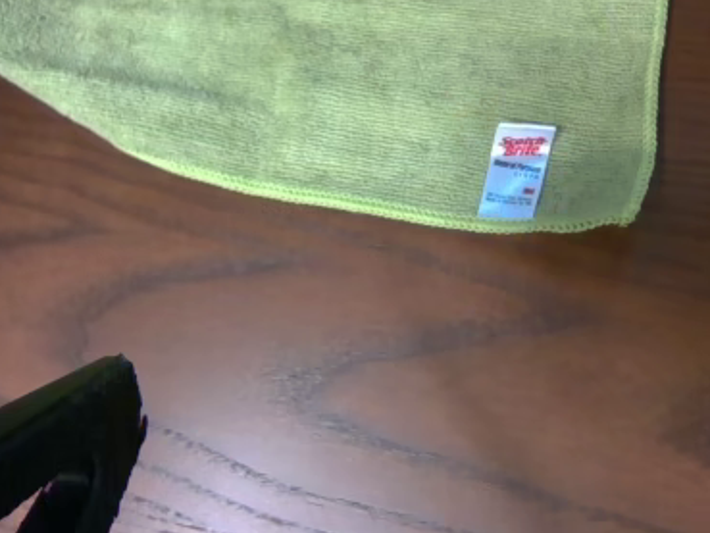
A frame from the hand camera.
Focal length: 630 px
To be level with the lime-green cloth at pixel 287,8, the gripper must still advance 18.8 cm.
Relative to where the gripper currently aims, the lime-green cloth at pixel 287,8 lies 6.3 cm to the left and 3.2 cm up.
Centering the tool tip on the small white tag at pixel 524,139 calls for a sideways translation of 3.0 cm to the right.
Depth-wise, along the approach, the small white tag at pixel 524,139 lies in front of the fingers by 14.4 cm.
